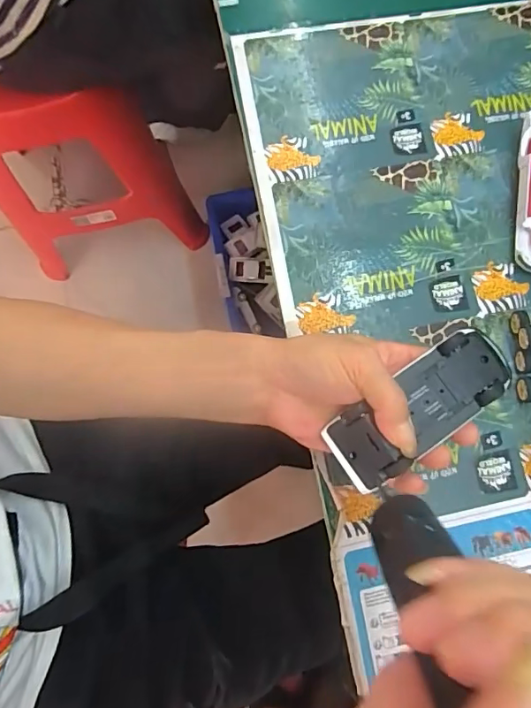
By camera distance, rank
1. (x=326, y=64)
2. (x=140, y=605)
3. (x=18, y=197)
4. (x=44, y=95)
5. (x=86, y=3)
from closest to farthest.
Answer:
(x=326, y=64) → (x=140, y=605) → (x=86, y=3) → (x=44, y=95) → (x=18, y=197)

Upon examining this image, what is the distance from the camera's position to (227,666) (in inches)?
19.10

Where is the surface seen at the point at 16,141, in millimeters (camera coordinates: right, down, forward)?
(-361, -324, 789)

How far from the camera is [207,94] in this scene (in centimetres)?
82.2

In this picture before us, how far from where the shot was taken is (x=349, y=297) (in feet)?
1.266

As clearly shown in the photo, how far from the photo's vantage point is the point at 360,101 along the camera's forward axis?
417mm

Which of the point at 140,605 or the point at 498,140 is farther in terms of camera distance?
the point at 140,605

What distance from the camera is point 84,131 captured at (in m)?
0.799

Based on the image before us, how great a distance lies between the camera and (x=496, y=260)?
1.253ft

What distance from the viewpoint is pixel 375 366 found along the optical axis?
0.295m

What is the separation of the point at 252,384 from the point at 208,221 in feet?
3.018

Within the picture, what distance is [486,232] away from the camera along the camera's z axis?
38.8 centimetres

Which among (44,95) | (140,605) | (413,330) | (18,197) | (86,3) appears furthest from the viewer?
(18,197)

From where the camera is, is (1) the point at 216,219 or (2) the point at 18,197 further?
(1) the point at 216,219

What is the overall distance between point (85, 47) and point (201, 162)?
0.503 meters

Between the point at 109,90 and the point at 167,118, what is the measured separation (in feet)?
0.680

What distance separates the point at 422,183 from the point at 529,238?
0.099 metres

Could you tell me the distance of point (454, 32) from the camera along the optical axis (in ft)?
1.388

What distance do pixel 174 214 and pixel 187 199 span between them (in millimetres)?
84

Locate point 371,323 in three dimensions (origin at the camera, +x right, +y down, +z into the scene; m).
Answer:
(0.086, -0.027, 0.379)

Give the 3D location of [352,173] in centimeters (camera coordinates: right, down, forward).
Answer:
(7.7, -15.5, 40.5)

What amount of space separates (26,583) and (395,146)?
0.469 metres

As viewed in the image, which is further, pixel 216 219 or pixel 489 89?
pixel 216 219
